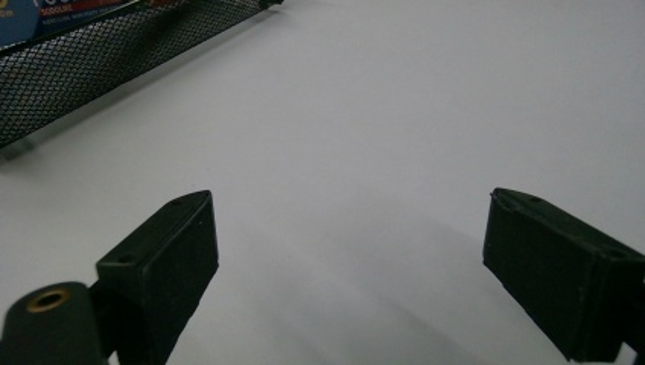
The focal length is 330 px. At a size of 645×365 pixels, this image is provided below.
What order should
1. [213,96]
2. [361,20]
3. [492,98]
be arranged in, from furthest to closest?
[361,20], [213,96], [492,98]

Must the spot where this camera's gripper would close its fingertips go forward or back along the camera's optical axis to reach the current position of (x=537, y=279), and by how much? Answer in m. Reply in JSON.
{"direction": "back", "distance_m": 0.035}

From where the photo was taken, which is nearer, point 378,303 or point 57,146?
point 378,303

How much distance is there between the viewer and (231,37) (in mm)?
329

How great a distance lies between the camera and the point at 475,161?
0.594 feet

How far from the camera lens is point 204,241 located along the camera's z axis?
0.284 feet

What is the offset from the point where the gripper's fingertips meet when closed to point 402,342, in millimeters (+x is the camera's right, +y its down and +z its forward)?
(22, 55, 13)

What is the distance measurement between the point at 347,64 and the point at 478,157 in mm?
134

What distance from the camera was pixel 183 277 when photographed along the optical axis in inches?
2.95

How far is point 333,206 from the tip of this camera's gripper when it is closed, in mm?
60

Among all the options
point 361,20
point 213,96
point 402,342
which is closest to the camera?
point 402,342

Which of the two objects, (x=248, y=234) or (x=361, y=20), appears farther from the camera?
(x=361, y=20)

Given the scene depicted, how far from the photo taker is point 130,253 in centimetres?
6.5

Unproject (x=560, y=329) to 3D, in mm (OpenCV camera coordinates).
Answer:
(52, 32, 71)

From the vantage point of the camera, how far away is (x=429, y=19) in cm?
30.8

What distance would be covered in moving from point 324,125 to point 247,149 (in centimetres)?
5.2

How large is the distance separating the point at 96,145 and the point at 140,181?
0.063m

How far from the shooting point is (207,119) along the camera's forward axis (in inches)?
9.29

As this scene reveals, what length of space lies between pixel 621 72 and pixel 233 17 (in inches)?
12.50

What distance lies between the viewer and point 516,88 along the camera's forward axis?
0.222m

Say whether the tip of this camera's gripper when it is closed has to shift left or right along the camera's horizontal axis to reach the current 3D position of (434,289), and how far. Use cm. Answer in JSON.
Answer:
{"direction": "right", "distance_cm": 3.8}

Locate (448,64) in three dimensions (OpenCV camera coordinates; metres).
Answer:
(0.096, -0.090, 0.251)

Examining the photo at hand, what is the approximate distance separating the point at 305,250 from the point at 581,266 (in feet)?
0.360

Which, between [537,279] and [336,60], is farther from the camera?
[336,60]

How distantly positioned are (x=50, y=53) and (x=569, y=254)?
296 millimetres

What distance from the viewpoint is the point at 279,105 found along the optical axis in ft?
0.780

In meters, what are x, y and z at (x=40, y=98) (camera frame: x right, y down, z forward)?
(-0.195, -0.058, 0.227)
